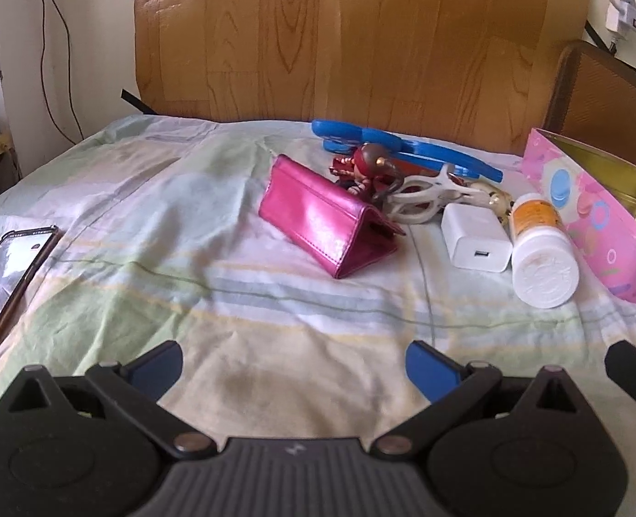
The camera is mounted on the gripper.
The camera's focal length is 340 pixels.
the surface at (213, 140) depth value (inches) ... 16.2
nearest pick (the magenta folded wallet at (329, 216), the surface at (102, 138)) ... magenta folded wallet at (329, 216)
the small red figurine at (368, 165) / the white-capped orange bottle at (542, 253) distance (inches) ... 5.8
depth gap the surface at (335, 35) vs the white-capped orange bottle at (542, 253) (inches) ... 9.4
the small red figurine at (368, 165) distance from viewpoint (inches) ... 10.3
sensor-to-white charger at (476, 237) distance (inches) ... 8.9
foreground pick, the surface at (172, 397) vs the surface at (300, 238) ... surface at (172, 397)
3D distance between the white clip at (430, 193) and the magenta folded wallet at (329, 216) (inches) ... 3.9
